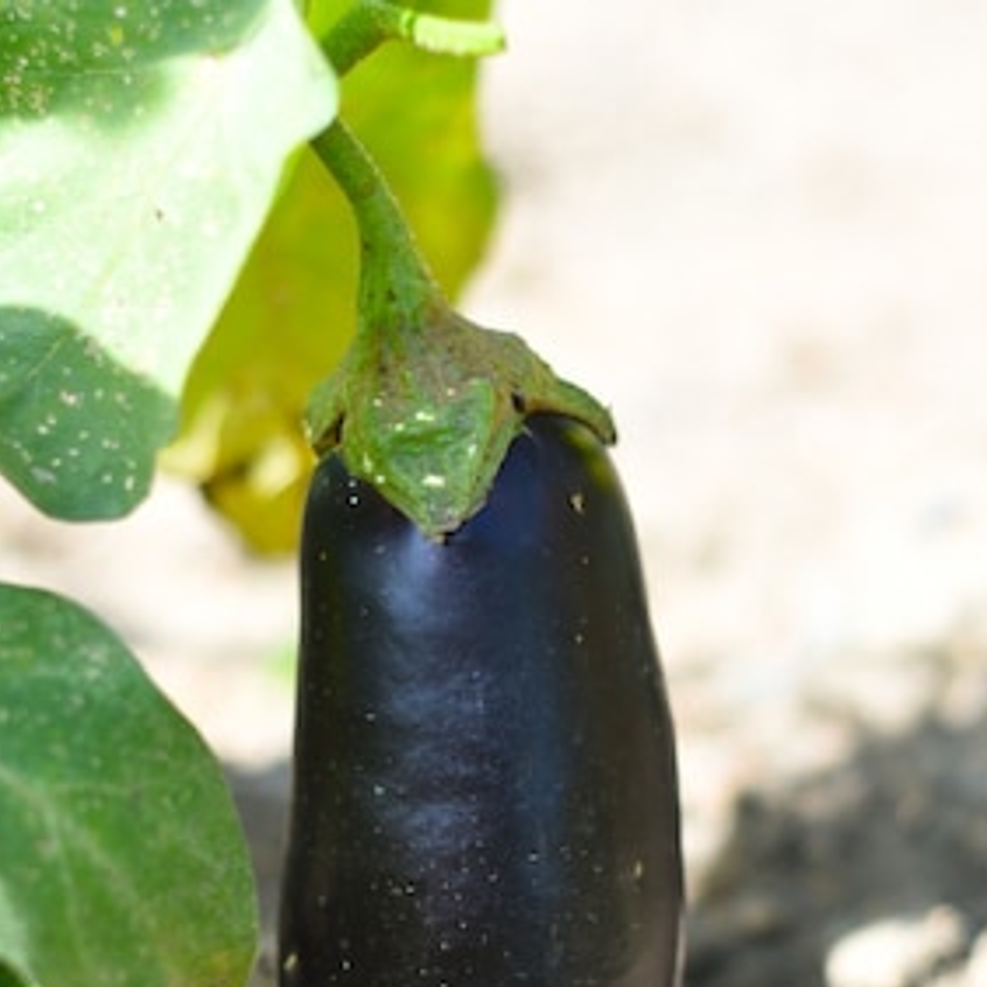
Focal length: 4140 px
How far away from the viewer does the green leaf seen at [54, 813] sit, in cm? A rough figure will do. Digits only.
Answer:
68
What does the green stem seen at [379, 232] measure across, in cm? A rough figure will do. Digits only.
Answer:
1
How much is the width of the eggplant calyx seen at [439, 411], in cm? A rough figure will do. Digits only.
Answer:
5
How far off is the eggplant seen at [477, 873] from whoever took this picture, in cm? A rough figure will do. Digits only.
Answer:
74
